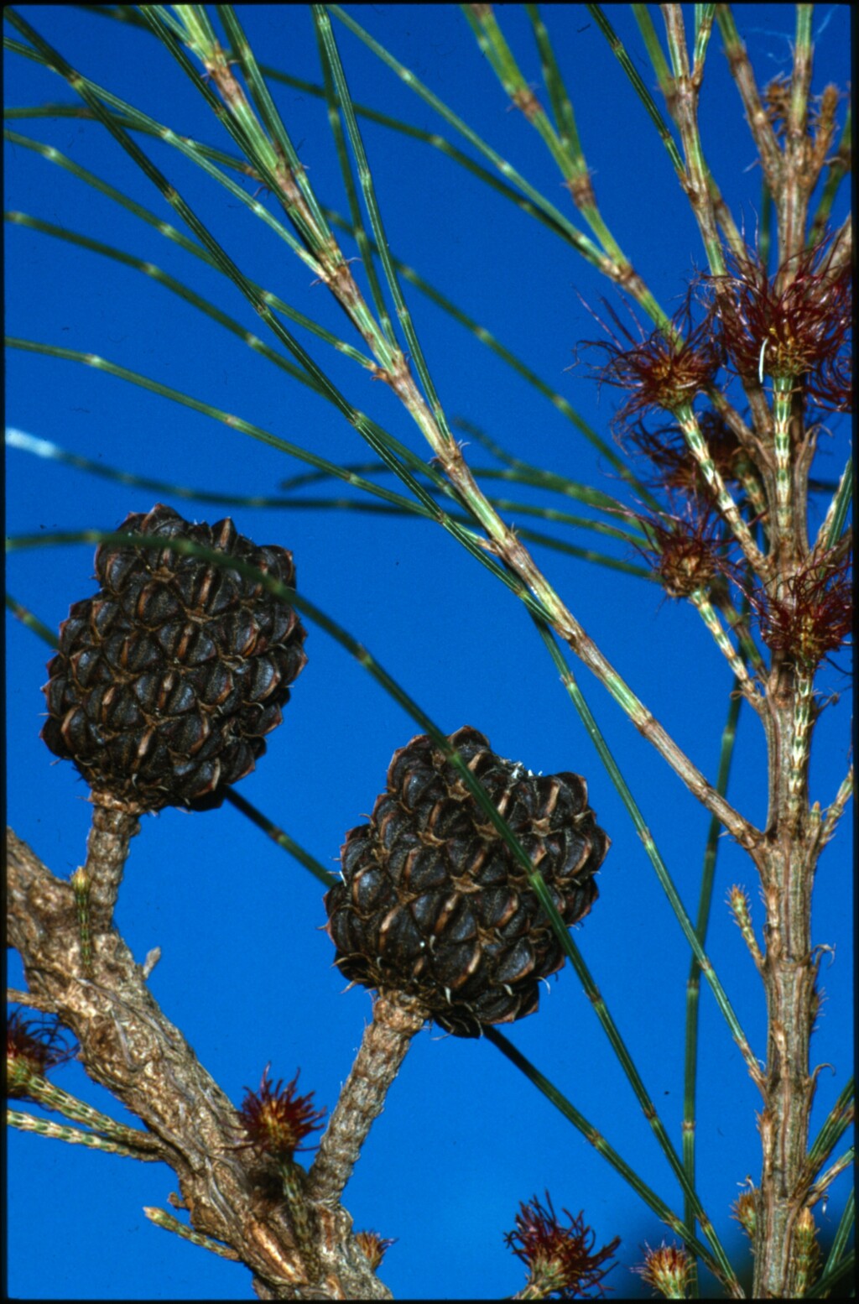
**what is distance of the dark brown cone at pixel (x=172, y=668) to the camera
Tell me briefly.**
The camera is 6.0 inches from the dark brown cone at pixel (x=172, y=668).

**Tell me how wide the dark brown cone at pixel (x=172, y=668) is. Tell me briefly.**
About 0.8 inches across.

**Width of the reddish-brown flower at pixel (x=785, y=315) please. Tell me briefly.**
0.4 inches or so.

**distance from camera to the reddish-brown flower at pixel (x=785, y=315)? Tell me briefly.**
That's 5.9 inches.

